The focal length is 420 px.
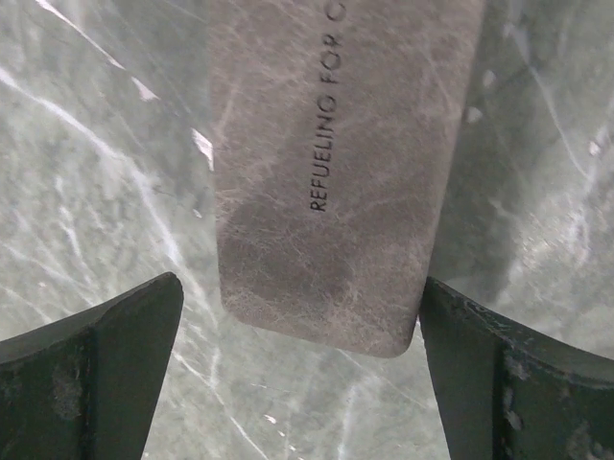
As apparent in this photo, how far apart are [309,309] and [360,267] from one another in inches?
0.91

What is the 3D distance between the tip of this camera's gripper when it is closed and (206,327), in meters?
0.073

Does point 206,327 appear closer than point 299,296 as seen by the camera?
No

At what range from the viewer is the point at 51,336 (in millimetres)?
88

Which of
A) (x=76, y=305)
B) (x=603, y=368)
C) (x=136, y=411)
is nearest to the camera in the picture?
(x=603, y=368)

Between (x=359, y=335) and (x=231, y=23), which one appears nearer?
(x=231, y=23)

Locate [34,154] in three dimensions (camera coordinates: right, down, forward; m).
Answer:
(-0.122, -0.034, 0.187)

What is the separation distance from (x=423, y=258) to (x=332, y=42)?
0.198ft

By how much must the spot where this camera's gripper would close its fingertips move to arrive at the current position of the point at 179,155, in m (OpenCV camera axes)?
(-0.046, -0.048, 0.014)

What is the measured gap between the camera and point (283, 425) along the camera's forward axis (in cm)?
21.3

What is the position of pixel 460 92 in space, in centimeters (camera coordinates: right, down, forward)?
(3.5, -3.1, 9.4)

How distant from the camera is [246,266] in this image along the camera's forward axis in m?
0.131

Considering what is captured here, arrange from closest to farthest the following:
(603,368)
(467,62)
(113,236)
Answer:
(603,368) < (467,62) < (113,236)

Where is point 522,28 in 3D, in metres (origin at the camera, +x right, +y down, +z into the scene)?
(0.059, -0.056, 0.112)

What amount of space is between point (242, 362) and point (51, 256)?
11.2cm

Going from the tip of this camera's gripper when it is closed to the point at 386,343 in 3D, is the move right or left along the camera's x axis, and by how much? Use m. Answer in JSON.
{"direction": "right", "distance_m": 0.028}

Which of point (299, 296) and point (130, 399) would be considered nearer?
point (130, 399)

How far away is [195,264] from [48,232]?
8.2 centimetres

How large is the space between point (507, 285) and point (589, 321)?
30 mm

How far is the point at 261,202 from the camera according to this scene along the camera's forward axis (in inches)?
4.71

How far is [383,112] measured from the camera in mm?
99

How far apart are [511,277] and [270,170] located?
0.303ft

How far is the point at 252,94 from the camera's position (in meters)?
0.107

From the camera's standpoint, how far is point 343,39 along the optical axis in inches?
3.75

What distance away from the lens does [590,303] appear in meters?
0.138

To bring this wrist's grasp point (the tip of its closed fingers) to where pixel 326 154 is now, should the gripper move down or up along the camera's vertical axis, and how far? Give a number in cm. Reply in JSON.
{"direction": "up", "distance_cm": 3.8}

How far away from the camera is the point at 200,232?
17.6 centimetres
